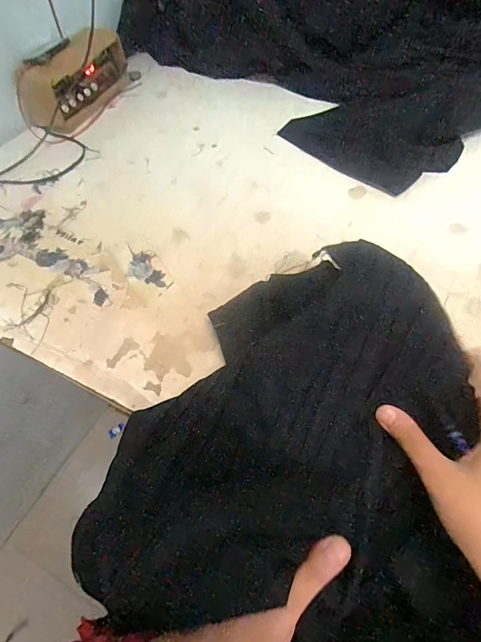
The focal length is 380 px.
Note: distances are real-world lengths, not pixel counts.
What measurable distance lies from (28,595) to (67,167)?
1.130m

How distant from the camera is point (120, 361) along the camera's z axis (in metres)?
0.381

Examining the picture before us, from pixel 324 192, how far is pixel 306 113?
0.177 meters

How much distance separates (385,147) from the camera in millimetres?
527

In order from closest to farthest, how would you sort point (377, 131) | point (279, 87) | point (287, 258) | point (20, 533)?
1. point (287, 258)
2. point (377, 131)
3. point (279, 87)
4. point (20, 533)

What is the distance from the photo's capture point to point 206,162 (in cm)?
54.6

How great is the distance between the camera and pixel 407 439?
25.4 cm

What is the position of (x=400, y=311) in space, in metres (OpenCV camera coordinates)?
(0.145, -0.008, 0.342)

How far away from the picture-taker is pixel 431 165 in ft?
1.639

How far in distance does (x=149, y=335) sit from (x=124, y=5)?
628mm

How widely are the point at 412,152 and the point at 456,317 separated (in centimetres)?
25.6

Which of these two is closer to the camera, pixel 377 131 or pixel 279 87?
pixel 377 131

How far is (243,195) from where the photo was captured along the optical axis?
500mm

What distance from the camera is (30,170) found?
56.4 cm

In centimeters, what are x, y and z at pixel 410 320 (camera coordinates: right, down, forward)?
(15.2, 0.0, 33.9)

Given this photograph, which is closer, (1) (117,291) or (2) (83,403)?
(1) (117,291)

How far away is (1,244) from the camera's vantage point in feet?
1.575

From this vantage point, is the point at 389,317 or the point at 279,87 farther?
the point at 279,87

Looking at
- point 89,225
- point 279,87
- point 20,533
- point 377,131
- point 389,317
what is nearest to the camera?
point 389,317

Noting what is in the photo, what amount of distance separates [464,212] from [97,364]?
1.515ft

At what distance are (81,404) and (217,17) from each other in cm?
94.2

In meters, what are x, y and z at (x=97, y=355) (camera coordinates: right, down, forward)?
(-0.145, 0.035, 0.384)

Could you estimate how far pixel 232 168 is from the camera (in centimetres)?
53.3
